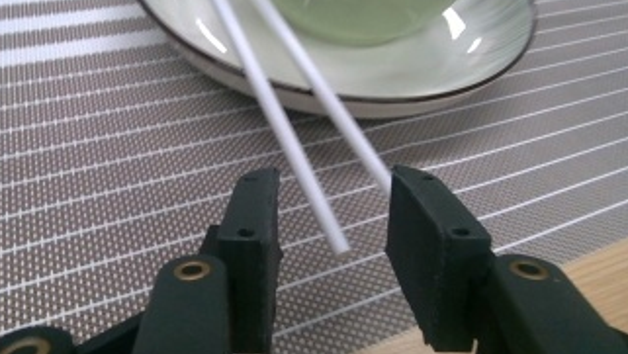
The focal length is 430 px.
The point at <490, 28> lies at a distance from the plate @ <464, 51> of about 0.7 inches.
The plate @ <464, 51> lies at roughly 7.8 inches from the camera.
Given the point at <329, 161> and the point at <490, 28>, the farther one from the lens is the point at <490, 28>.
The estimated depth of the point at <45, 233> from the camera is 5.1 inches.
